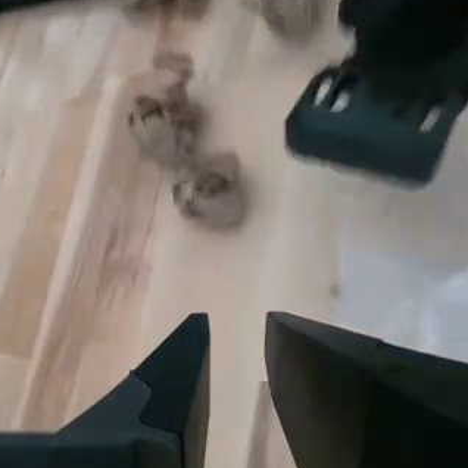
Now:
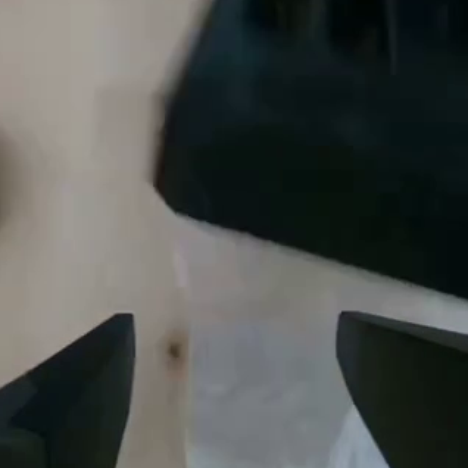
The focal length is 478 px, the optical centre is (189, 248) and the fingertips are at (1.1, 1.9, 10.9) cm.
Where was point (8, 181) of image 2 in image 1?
[251, 198]
